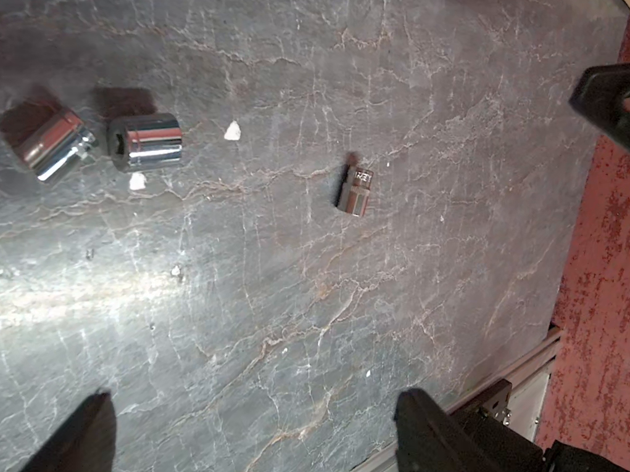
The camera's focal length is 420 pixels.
Query: Tell me the sideways distance I'd have to cover to line up with the shiny socket at (142, 137). Roughly is fine. Use a full sentence.
Result: Centering the tool tip on the shiny socket at (142, 137) calls for a sideways translation of 4 cm left.
Query: To center the gripper on the short socket at (52, 152), go left or right? Use a full sentence.
Result: To bring the tool in line with the short socket at (52, 152), nudge it left.
Query: Please report the up or down distance, in the wrist camera image, between the gripper's pointing line and the short socket at (52, 152). Roughly is fine. Use a full sentence.
Result: Relative to where the jaws point in the wrist view, the short socket at (52, 152) is 4 cm up.
Query: How far forward along the approach axis does the short socket at (52, 152) sit relative to the gripper's fingertips? Roughly is fine. Use a full sentence.
Result: The approach depth from the fingertips to the short socket at (52, 152) is about 6 cm.
